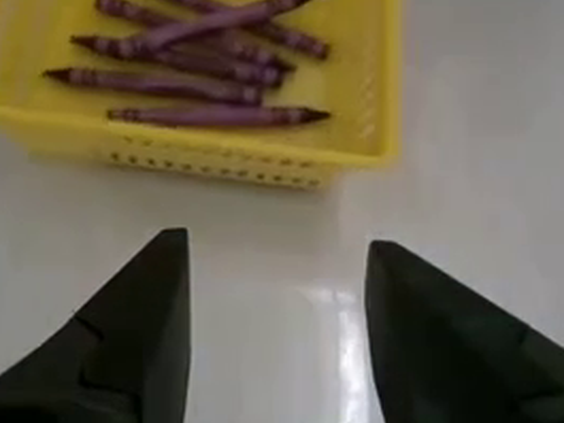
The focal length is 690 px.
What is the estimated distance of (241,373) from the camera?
256 mm

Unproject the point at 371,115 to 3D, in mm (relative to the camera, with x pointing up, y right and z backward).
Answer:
(34, 31, -247)

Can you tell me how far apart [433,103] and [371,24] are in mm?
62

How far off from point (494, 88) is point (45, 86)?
197 millimetres

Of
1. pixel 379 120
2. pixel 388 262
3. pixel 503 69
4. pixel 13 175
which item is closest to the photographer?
pixel 388 262

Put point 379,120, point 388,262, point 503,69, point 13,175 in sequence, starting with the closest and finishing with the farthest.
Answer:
point 388,262 → point 379,120 → point 13,175 → point 503,69

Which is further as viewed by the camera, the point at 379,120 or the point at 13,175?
the point at 13,175

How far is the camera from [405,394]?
0.094 metres

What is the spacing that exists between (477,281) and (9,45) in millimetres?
204

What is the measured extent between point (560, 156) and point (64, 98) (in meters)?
0.213

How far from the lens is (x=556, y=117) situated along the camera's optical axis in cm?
31.6

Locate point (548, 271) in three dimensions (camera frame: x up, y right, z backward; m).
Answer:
(-0.023, 0.105, -0.290)

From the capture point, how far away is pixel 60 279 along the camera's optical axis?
0.258 metres

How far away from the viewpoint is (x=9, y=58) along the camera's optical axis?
252mm

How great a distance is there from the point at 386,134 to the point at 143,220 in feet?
0.333

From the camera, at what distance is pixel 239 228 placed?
0.906 feet

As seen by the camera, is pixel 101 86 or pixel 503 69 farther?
pixel 503 69

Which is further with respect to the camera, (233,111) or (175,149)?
(233,111)

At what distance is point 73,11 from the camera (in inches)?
11.35

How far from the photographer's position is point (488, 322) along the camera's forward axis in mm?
84

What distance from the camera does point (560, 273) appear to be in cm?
29.1

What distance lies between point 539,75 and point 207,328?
19.0 cm

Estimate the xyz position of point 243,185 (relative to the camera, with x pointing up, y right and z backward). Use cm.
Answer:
(1.1, -1.6, -28.3)
